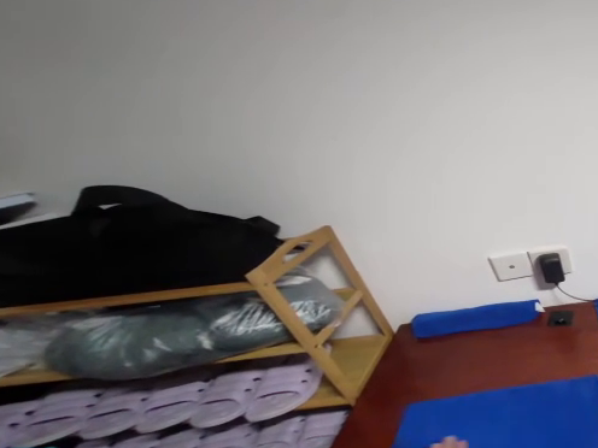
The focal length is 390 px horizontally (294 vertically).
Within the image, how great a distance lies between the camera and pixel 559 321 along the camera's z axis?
0.733 metres

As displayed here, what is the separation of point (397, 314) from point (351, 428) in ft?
1.101

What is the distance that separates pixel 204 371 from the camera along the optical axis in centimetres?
108.4

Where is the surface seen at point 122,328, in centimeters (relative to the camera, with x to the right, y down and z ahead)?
(-23.9, 22.2, 90.5)

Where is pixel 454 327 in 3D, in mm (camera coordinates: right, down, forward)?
(280, 306, 867)

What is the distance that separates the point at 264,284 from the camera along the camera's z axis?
718 mm

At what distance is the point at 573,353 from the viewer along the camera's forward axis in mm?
631

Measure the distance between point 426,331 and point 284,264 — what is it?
0.384 metres

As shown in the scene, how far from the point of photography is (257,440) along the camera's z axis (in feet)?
3.439

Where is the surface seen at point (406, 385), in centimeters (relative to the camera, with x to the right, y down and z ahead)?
(16.1, 41.3, 78.7)

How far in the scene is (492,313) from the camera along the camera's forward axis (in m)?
0.835

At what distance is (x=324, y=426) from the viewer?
3.177 ft

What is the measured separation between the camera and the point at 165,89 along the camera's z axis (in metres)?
1.523

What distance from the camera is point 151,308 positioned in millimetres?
931
